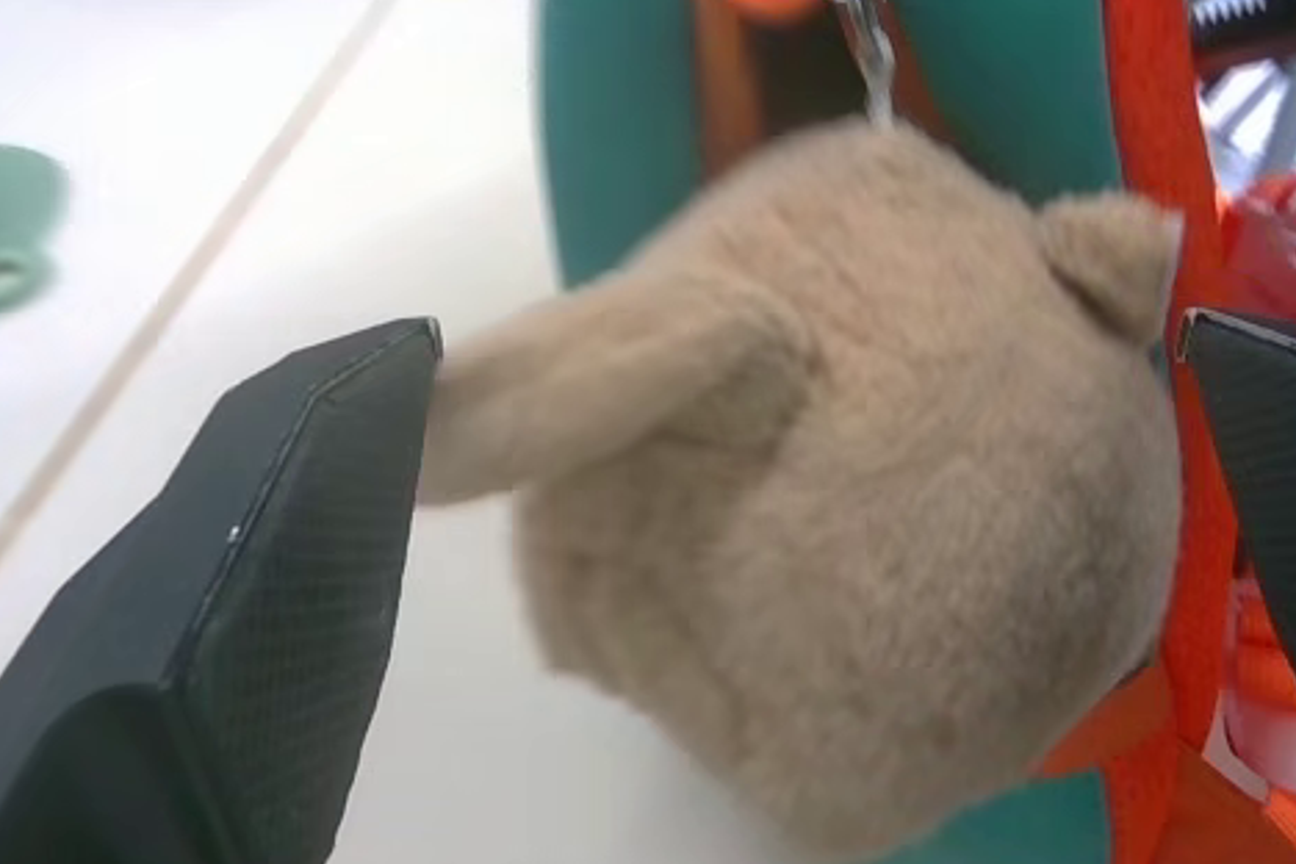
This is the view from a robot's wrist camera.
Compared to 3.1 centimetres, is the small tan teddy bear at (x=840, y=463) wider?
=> Yes.
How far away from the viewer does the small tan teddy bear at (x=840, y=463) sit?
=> 10.0 centimetres.
